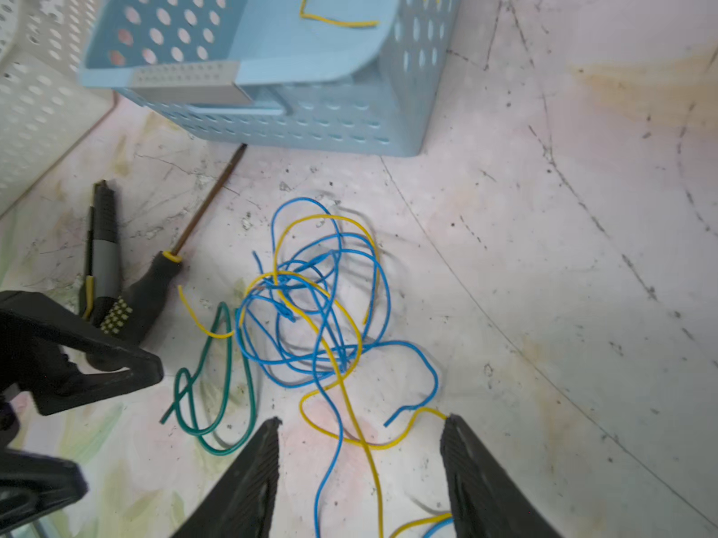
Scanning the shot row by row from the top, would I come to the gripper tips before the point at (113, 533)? yes
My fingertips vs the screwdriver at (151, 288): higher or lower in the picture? lower
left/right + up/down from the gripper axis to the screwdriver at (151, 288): left by 155 millimeters, down by 28 millimeters
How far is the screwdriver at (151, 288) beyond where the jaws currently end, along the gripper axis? about 128 millimeters
